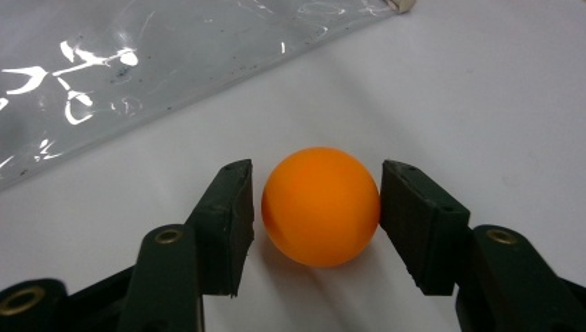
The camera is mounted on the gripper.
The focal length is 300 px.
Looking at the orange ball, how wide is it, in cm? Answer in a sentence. I'd estimate 3.4 cm.
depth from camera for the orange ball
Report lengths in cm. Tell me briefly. About 7.9 cm from the camera.
